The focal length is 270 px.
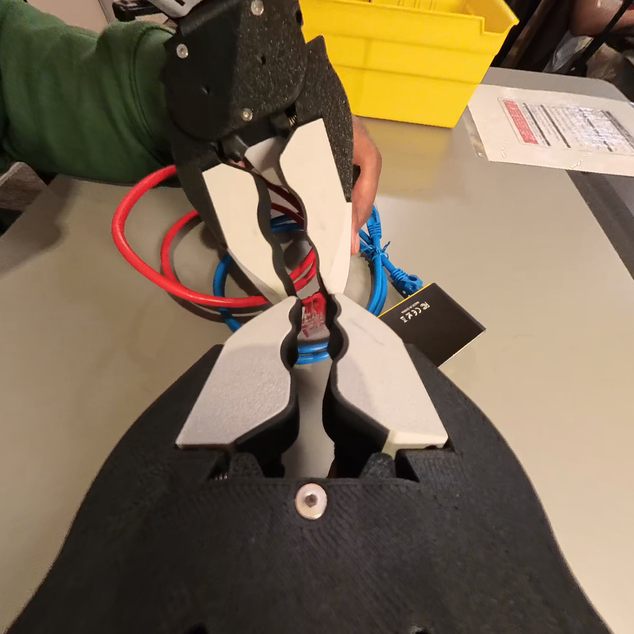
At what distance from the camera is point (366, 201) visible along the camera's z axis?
0.571ft

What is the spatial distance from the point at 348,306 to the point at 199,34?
0.146 meters

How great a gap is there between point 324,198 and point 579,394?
0.739ft

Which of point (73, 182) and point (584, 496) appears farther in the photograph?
point (73, 182)

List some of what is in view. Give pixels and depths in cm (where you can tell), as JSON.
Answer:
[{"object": "plug", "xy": [314, 319], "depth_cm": 13.5}, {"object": "green sleeve", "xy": [68, 96], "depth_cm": 22.0}, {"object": "black switch", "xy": [435, 322], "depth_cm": 18.8}, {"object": "yellow bin", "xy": [405, 61], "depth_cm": 30.0}, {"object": "coiled blue ethernet cord", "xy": [377, 260]}, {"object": "laminated sheet", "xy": [562, 130], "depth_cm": 37.8}]

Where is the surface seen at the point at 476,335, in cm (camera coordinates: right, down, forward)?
(11.0, 1.3, 18.4)

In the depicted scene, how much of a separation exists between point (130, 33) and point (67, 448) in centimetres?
29.1

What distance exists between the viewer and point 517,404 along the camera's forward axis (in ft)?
0.606

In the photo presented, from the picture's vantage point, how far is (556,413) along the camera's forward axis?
0.183m

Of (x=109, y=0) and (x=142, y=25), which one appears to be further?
(x=109, y=0)

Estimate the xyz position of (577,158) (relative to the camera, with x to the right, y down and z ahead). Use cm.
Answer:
(33.7, -20.5, 34.4)

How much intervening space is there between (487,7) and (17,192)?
2.083 m

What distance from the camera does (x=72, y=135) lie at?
23.4cm

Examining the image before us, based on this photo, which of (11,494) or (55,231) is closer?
(11,494)

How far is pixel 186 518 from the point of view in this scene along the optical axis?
0.156 ft

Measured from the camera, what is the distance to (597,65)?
1424 millimetres

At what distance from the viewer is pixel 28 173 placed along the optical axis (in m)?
1.458

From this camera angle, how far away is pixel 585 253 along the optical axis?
0.262 metres
